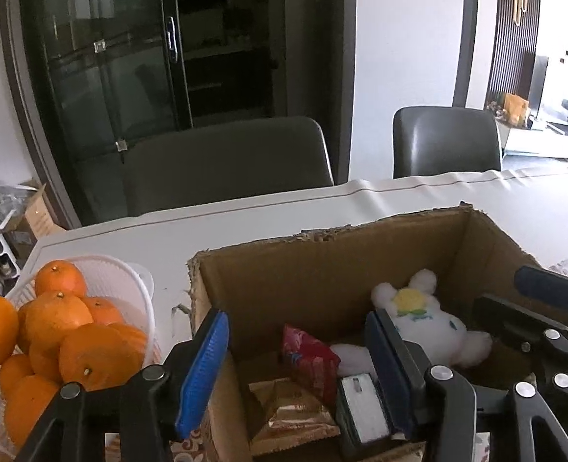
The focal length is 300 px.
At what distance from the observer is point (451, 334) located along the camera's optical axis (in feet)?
0.639

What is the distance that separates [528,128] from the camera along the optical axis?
1908 millimetres

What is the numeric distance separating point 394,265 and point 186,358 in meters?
0.194

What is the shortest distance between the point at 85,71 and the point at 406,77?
1.489 meters

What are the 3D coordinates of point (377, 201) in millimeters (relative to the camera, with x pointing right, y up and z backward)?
(158, 50, -491)

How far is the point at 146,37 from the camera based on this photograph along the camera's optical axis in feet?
3.244

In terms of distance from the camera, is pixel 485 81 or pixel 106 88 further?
pixel 485 81

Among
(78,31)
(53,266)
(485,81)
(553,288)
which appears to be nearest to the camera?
(553,288)

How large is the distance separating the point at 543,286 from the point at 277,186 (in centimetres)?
45.0

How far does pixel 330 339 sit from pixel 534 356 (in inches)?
8.69

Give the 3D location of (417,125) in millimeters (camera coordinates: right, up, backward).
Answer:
(290, 234, -588)

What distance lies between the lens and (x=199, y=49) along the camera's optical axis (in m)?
1.237

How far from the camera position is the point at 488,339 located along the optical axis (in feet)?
0.660

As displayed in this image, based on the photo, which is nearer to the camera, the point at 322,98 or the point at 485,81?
the point at 322,98

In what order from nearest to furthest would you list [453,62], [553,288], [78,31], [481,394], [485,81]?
[481,394] → [553,288] → [78,31] → [453,62] → [485,81]

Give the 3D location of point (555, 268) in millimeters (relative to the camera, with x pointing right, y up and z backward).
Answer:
(440, -58, -340)

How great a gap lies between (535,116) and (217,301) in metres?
3.264

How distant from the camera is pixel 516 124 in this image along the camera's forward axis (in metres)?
1.919

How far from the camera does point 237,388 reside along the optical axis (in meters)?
0.232

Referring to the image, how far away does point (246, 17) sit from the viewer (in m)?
1.176

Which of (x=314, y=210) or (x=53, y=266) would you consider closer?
(x=53, y=266)

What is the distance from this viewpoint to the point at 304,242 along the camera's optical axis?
0.653ft

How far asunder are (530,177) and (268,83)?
4.165 ft
